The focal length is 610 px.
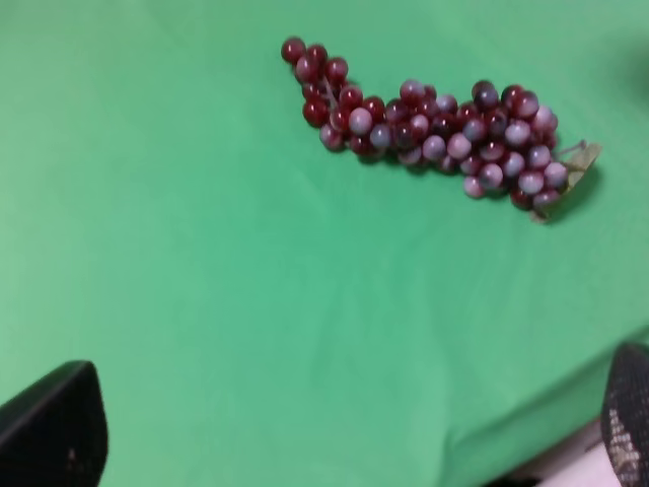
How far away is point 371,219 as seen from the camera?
475 mm

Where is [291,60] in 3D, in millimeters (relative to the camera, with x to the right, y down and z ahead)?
(-27, -147, 505)

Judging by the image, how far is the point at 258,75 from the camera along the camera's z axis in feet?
1.689

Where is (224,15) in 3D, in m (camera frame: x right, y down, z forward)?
(-0.086, -0.193, 0.534)

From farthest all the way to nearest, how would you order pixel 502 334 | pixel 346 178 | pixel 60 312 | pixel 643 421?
1. pixel 346 178
2. pixel 502 334
3. pixel 60 312
4. pixel 643 421

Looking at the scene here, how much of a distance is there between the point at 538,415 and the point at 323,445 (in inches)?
6.01

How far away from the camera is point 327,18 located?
0.546 meters

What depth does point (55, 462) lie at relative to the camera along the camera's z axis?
0.097m

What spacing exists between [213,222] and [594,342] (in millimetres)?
294

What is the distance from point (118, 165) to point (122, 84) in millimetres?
74

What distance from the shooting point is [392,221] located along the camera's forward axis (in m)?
0.477

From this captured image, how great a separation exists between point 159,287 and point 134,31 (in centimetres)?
22.6

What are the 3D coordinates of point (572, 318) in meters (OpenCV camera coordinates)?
(0.185, 0.058, 0.463)

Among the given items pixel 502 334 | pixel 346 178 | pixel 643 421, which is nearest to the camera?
pixel 643 421

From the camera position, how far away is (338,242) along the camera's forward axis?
464 millimetres

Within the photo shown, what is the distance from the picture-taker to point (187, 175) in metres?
0.470

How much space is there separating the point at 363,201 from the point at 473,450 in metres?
0.196

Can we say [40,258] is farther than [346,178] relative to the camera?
No

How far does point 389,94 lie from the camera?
1.714 feet

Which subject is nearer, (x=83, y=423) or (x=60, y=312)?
(x=83, y=423)

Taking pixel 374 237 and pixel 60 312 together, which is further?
pixel 374 237

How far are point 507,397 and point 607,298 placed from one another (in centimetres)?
11.6

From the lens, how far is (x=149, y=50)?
1.675 ft
